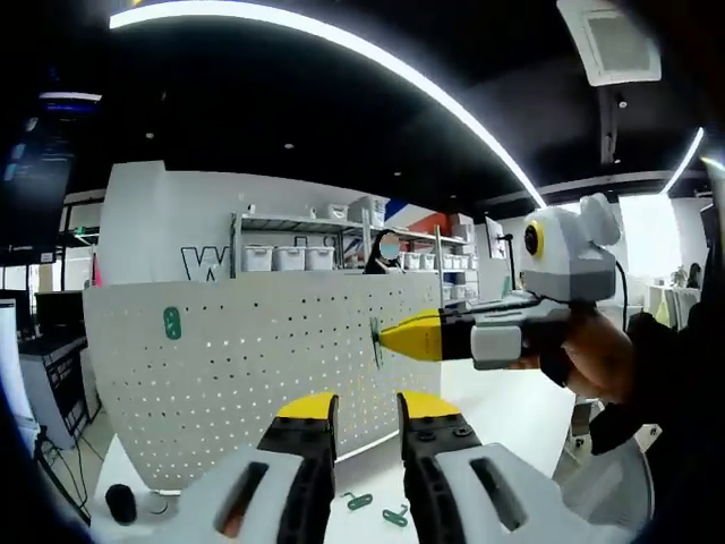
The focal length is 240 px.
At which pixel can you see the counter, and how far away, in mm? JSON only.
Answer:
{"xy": [499, 414], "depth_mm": 472}

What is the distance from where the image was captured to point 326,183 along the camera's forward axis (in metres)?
3.243

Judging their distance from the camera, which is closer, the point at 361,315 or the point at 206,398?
the point at 206,398

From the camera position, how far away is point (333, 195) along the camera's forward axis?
11.024ft

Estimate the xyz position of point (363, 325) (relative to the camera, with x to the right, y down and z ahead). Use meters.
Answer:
(-0.003, 0.082, 0.430)

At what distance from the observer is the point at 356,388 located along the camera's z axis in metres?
0.415

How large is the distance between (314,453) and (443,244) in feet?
15.391

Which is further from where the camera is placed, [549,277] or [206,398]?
[206,398]

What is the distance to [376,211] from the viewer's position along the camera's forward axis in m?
3.053

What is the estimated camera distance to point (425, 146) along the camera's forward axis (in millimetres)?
2682

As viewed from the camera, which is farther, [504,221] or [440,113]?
[504,221]

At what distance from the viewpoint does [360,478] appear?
326mm

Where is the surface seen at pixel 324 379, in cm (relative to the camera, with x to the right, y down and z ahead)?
(-6.8, 16.7, 37.9)

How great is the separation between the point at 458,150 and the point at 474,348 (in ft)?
11.263

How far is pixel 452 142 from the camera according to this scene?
101.63 inches

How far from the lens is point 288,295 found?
35.1cm

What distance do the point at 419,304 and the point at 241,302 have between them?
1.198 ft

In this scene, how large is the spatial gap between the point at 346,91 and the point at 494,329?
2.345 metres
